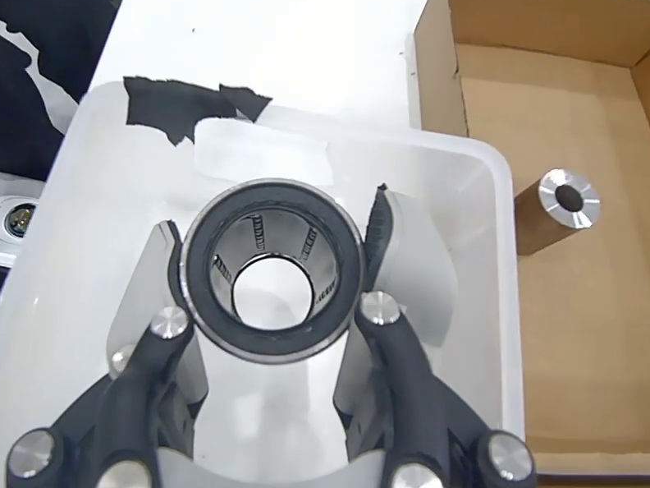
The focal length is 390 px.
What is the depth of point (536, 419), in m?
0.216
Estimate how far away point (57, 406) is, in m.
0.192
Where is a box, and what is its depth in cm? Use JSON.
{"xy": [547, 110], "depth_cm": 30.7}
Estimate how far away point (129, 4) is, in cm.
33.2
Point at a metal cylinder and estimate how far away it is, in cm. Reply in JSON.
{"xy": [556, 205], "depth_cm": 21.7}
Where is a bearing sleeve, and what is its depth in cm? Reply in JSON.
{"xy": [273, 196], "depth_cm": 11.3}
